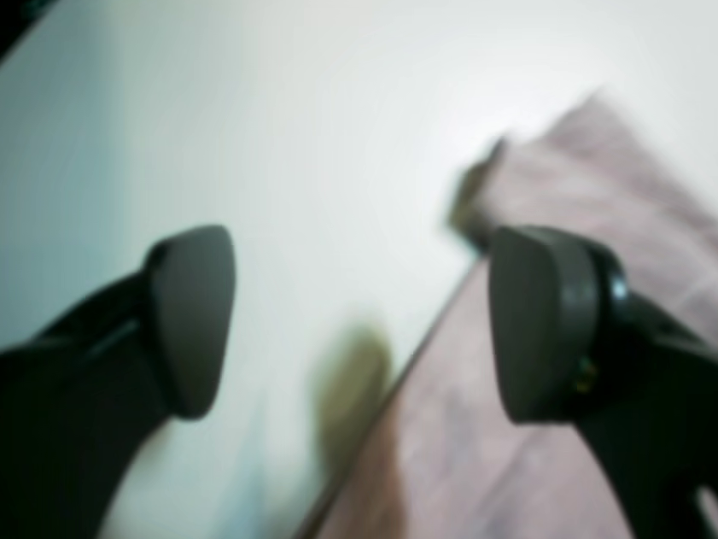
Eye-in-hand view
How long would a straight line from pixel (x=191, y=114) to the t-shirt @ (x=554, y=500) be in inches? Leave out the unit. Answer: 8.3
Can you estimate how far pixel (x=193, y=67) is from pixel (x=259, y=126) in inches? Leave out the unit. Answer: 1.4
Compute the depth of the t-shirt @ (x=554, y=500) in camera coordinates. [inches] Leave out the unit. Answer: 7.0
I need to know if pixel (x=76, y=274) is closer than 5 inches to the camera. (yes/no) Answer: no
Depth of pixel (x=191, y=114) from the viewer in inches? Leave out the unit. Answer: 7.4
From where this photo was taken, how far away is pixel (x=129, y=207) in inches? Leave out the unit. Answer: 7.3
